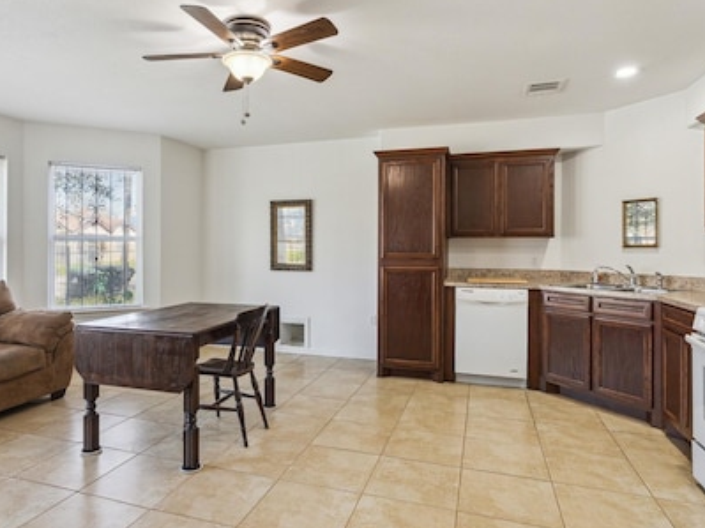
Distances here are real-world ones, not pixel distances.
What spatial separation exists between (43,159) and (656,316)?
5.62 m

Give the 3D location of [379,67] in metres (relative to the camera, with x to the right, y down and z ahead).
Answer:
(0.17, -1.37, 3.32)

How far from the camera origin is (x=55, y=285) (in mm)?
4923

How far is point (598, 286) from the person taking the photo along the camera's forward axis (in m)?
4.19

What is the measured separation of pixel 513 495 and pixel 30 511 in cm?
238

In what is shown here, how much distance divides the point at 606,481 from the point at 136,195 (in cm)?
499

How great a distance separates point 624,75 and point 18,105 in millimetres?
5004

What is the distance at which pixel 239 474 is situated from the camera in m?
2.73

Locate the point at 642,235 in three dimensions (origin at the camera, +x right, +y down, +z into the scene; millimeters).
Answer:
(2469, -258, 4336)

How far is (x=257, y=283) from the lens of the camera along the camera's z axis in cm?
599

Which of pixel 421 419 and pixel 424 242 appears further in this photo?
pixel 424 242

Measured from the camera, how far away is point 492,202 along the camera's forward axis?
476 cm

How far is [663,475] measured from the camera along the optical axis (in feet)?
9.48

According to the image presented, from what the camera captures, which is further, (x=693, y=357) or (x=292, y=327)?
(x=292, y=327)

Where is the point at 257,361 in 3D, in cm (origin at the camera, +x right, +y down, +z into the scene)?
(-107, 105, 530)

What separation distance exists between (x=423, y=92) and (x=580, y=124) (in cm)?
171

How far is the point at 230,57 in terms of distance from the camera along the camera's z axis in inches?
95.1

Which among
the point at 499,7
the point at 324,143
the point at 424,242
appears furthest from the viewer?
the point at 324,143

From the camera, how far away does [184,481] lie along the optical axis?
263cm

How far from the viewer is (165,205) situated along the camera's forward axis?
5.46 meters

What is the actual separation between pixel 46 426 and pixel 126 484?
121 centimetres

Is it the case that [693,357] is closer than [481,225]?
Yes

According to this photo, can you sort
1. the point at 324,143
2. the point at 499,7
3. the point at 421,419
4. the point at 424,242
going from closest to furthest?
the point at 499,7 → the point at 421,419 → the point at 424,242 → the point at 324,143
